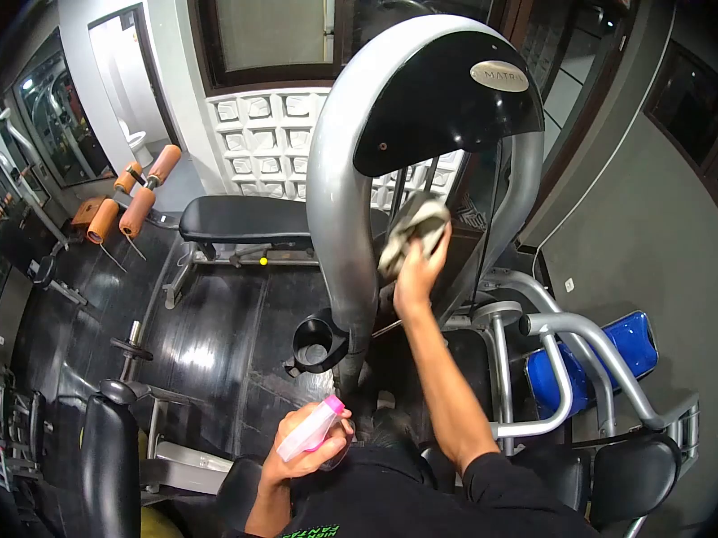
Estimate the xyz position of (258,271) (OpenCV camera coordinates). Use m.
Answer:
(-0.648, 0.015, 1.689)

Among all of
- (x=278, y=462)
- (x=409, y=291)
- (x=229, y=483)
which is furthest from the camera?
(x=229, y=483)

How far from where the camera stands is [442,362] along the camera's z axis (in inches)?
13.96

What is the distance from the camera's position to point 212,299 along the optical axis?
162.1cm

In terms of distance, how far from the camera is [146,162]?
2206mm

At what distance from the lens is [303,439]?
227mm

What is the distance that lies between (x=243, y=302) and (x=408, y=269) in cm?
148.0

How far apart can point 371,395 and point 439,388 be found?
3.676 ft

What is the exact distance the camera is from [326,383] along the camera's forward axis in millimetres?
1415

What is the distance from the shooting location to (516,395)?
1.149 m

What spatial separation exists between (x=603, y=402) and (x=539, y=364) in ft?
1.304

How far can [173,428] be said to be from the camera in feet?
3.481

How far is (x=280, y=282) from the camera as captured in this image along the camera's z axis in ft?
5.540

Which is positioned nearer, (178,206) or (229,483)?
(229,483)

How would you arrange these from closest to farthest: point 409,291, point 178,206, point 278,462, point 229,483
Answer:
point 278,462
point 409,291
point 229,483
point 178,206

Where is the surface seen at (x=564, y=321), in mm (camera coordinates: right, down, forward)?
(498, 124, 521)

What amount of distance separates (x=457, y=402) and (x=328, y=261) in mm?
276

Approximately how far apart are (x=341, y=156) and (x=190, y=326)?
1.670m

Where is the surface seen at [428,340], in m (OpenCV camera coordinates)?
(0.096, 0.099, 0.363)

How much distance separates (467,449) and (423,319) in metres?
0.207

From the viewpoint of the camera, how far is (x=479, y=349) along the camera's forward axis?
4.965 ft

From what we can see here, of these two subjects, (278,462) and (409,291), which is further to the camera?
(409,291)
